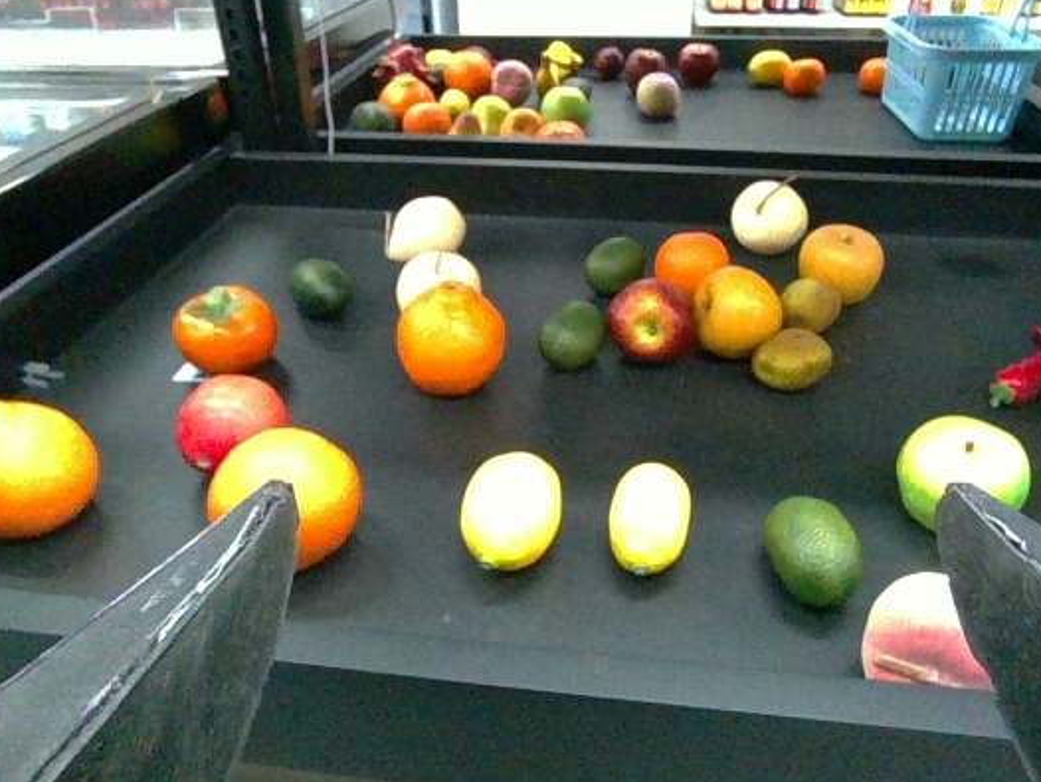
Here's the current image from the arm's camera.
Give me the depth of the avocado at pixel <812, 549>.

49.6 centimeters.

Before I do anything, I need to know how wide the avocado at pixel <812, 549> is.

5.9 centimeters.

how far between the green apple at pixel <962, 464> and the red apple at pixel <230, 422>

52.9 centimeters.

